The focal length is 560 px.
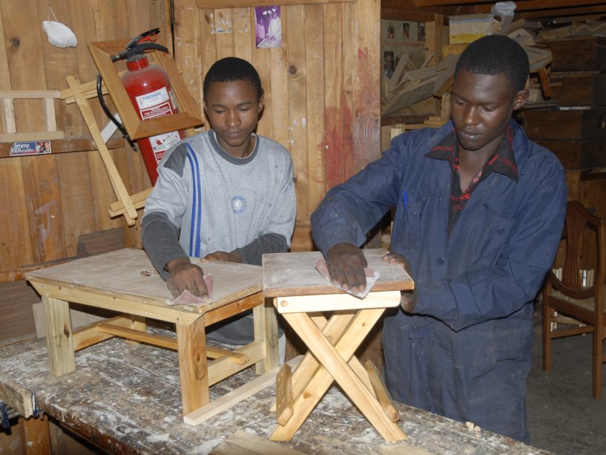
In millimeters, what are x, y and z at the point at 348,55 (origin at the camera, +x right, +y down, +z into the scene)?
(278, -1043, 3386)

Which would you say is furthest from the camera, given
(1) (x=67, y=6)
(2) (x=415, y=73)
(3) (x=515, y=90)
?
(2) (x=415, y=73)

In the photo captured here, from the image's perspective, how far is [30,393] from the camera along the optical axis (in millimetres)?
2148

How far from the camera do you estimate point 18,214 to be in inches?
117

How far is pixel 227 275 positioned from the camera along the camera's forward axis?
205 centimetres

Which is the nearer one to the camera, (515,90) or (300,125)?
(515,90)

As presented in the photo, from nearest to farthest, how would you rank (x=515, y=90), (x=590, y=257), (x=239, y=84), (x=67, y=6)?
(x=515, y=90), (x=239, y=84), (x=67, y=6), (x=590, y=257)

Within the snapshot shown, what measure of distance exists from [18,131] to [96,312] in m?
1.12

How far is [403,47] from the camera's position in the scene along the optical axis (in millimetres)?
5087

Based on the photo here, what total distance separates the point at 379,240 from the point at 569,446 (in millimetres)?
1995

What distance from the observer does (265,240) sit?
8.13ft

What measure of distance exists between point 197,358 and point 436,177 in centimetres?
109

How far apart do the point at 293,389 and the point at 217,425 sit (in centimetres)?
28

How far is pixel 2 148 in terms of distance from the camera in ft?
9.26

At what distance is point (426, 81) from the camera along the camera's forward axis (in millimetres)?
4913

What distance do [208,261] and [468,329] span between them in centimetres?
103

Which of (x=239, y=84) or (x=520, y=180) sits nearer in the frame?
(x=520, y=180)

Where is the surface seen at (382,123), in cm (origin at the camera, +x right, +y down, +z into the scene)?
(69, -90, 485)

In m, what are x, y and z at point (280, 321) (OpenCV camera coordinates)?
(-0.11, 0.44, 2.61)

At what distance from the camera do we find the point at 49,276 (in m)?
2.14

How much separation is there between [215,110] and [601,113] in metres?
5.22

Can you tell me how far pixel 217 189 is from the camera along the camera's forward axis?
2.45m

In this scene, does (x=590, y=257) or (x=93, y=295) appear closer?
(x=93, y=295)
